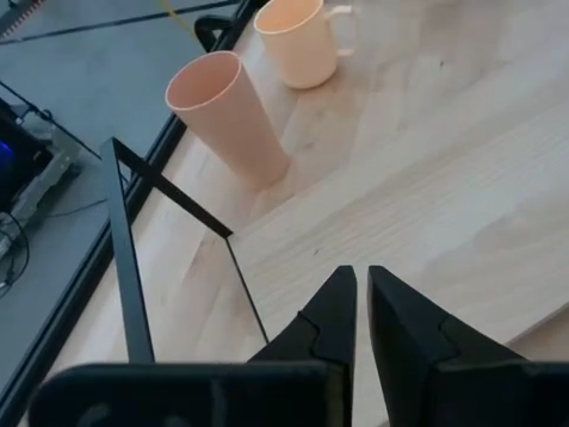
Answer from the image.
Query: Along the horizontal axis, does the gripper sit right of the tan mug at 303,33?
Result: Yep.
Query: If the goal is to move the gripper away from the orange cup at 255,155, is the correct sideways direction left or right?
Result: Right.
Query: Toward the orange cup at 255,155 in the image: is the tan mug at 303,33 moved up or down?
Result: Down.
